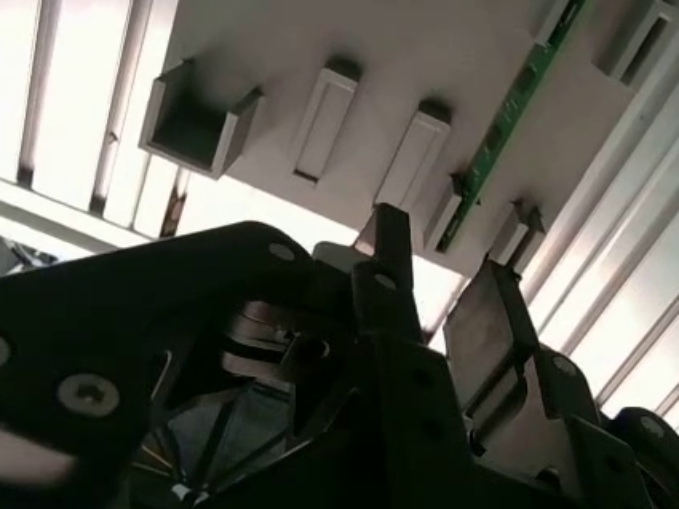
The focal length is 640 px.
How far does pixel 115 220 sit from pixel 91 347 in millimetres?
303

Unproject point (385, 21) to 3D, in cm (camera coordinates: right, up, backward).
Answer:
(2.1, 10.4, -29.1)

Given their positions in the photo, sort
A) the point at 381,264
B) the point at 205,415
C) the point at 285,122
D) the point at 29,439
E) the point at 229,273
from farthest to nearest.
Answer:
the point at 205,415 > the point at 285,122 > the point at 381,264 > the point at 229,273 > the point at 29,439

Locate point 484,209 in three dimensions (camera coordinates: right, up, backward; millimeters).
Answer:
(75, 23, -325)

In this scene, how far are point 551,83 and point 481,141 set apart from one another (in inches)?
1.63

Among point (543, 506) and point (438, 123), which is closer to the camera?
point (543, 506)

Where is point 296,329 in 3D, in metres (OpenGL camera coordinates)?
(-0.008, -0.014, -0.116)

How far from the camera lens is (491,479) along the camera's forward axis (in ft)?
0.28

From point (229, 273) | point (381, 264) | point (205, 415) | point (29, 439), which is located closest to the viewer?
point (29, 439)

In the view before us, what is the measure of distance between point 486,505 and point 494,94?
25.5 cm

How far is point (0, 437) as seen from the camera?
2.57 inches

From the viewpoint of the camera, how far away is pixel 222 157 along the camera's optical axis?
0.29 meters

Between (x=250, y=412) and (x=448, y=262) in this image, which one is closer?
(x=448, y=262)

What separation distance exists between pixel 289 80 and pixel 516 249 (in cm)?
13.8

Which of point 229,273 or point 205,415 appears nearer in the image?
point 229,273

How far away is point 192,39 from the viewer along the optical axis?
30.7 centimetres

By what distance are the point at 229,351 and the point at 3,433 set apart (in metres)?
0.05

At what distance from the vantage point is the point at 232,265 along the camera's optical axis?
0.10 metres

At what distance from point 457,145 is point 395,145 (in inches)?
1.20

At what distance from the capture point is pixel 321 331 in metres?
0.12

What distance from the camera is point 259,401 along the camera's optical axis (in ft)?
4.88

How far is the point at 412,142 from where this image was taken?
1.002ft

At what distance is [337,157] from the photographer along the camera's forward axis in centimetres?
32.2
